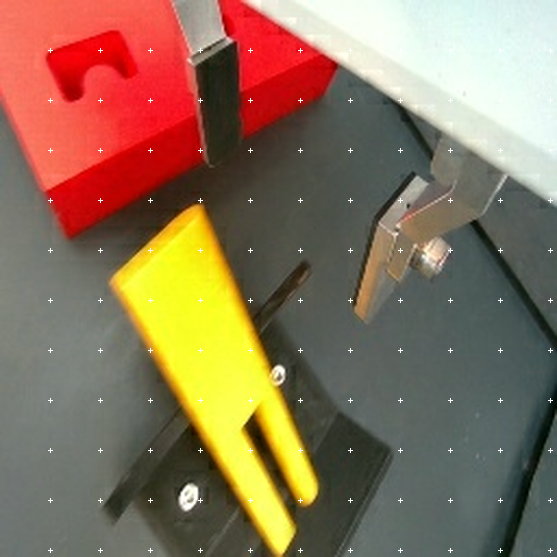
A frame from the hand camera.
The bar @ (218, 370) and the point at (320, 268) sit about 13.9 centimeters from each other.
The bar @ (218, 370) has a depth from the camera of 14.5 centimeters.
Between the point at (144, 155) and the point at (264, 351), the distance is 11.9 centimeters.
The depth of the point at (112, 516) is 12.6 centimeters.
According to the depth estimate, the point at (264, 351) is 22.8 centimeters from the camera.
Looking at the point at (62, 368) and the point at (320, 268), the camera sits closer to the point at (62, 368).
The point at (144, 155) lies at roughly 20.1 centimeters from the camera.
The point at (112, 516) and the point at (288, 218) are 18.7 centimeters apart.
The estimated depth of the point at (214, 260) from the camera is 13.7 centimeters.
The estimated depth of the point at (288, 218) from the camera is 26.6 centimeters.
